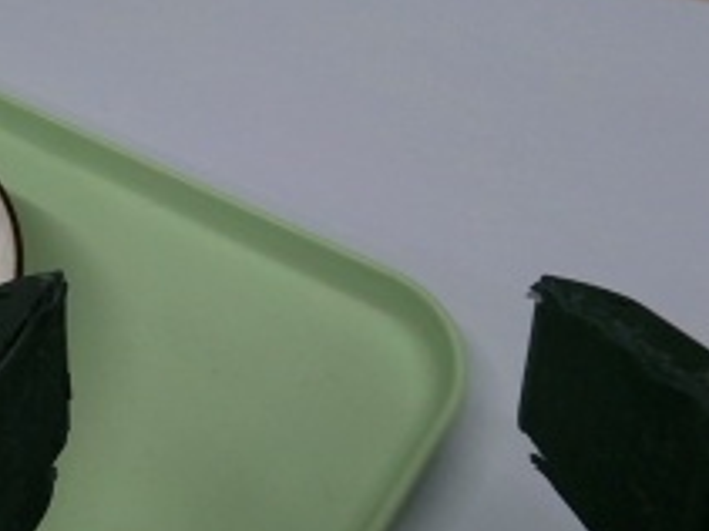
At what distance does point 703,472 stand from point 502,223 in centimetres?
18.1

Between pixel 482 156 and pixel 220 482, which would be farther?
pixel 482 156

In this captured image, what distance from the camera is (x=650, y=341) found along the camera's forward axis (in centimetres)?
8.6

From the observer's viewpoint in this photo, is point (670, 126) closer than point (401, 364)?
No

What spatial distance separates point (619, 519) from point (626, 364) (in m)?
0.017

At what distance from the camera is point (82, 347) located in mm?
201

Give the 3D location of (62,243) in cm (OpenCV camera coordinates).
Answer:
(-9.5, -0.7, 22.6)

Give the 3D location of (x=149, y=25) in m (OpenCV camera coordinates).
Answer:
(-0.094, -0.110, 0.324)

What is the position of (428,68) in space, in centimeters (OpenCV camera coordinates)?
(2.8, -8.0, 30.8)

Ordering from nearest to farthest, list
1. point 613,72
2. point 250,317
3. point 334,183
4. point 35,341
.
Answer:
point 35,341, point 250,317, point 334,183, point 613,72

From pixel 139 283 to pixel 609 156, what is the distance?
0.170m

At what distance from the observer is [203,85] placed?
0.965ft

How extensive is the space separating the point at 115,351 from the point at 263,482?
58mm

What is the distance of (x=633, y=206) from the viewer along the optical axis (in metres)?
0.259

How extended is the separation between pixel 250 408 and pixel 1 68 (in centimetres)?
20.6

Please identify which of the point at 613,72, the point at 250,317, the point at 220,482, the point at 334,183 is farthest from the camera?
the point at 613,72

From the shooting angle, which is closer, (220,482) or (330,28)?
(220,482)

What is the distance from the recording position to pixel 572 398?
0.094 m

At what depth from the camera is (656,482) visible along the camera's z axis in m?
0.080

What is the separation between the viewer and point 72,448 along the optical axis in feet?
0.591

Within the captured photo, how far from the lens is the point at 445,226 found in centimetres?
24.8

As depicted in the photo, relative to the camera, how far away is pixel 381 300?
214mm

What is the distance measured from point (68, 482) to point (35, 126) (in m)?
0.141
